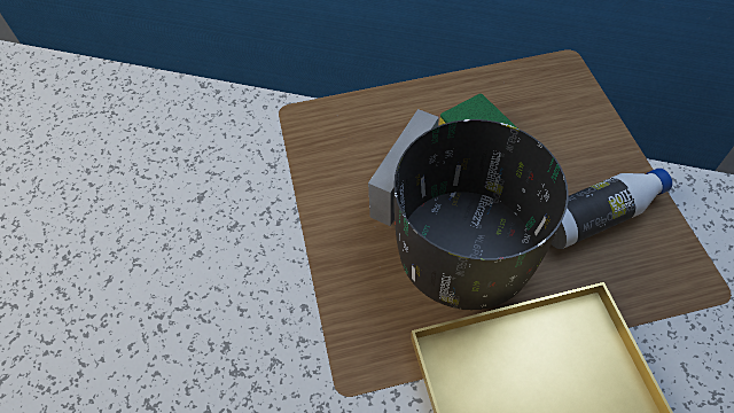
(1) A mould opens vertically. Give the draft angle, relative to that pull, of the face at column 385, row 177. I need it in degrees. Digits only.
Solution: 90
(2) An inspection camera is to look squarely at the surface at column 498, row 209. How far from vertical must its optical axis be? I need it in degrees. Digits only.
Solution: 1
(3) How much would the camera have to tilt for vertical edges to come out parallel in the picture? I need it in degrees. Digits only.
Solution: 56
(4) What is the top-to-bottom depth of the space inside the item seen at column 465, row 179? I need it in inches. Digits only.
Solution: 4.9
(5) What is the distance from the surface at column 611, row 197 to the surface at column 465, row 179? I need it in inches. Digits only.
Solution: 6.5
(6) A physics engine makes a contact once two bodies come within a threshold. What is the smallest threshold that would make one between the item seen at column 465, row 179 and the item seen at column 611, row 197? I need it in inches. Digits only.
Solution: 0.3
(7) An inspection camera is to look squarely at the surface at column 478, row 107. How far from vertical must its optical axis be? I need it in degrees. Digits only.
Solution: 0
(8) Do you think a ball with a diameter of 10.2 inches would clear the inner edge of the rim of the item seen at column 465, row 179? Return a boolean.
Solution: False
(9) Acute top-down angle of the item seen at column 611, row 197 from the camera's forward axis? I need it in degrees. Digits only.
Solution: 68
